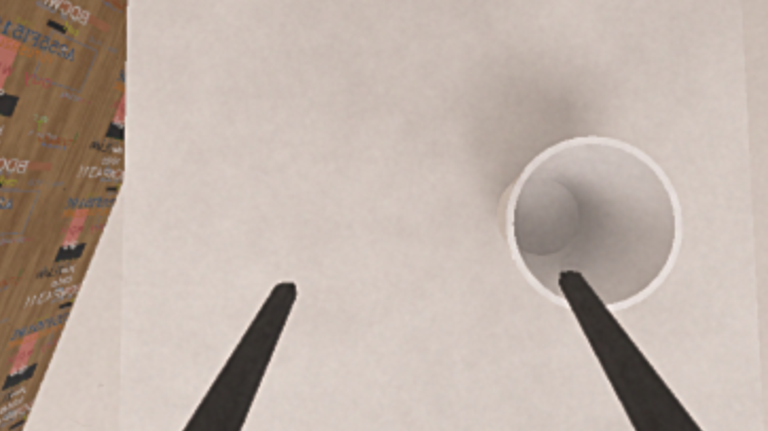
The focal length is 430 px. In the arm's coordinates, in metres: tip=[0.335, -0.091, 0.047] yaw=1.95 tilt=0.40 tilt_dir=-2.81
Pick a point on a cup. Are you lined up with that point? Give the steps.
Cup: at (593, 220)
Spot straight below the gripper: (421, 245)
Offset right in the picture ≈ 0.096 m
Offset up in the picture ≈ 0.012 m
Picture right, in the arm's axes = (cos(yaw), sin(yaw)) = (cos(1.95), sin(1.95)) = (-0.370, 0.929)
Picture up, in the arm's axes = (-sin(yaw), cos(yaw)) = (-0.929, -0.370)
Move = offset right · picture right + offset up · picture up = 0.096 · (-0.370, 0.929) + 0.012 · (-0.929, -0.370) = (-0.047, 0.085) m
Goal = tip + move = (0.335, -0.091) + (-0.047, 0.085) = (0.288, -0.006) m
Length of the move = √((-0.047)² + 0.085²) = 0.097 m
Lined up (within 0.02 m)? 0.097 ≥ 0.02, so no
